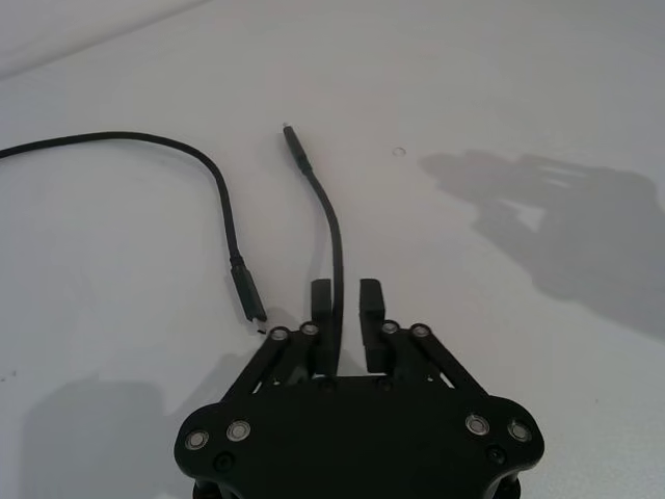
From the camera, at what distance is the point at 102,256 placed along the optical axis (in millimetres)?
228

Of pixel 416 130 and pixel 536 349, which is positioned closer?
pixel 536 349

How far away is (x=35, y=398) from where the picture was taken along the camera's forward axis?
0.600 ft

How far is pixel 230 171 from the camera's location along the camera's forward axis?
0.265m

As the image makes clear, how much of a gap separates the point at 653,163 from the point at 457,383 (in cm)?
24.4

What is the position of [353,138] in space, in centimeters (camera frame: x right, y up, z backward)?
(1.6, 7.9, -28.6)

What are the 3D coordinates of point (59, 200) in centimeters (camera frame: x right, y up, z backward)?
(-16.7, 3.1, -24.9)

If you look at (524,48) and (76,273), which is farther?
(524,48)

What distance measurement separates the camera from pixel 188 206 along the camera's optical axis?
0.251 meters

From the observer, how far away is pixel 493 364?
0.191 metres

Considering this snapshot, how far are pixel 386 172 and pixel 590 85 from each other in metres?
0.196

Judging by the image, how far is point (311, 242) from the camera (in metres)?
0.236

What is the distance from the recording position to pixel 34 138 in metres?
0.277

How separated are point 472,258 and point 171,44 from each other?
0.992 feet

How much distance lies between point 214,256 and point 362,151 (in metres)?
0.122

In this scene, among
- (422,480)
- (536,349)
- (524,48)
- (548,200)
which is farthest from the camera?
(524,48)

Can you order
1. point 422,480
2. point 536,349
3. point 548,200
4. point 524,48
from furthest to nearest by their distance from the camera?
point 524,48 → point 548,200 → point 536,349 → point 422,480

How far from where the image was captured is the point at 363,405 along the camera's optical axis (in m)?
0.104

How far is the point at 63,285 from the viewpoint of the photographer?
0.217 metres

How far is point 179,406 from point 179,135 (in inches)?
7.22

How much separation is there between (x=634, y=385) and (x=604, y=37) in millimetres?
325

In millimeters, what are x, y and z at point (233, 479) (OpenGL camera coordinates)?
(-21, -49, -86)

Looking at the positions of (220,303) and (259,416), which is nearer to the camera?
(259,416)
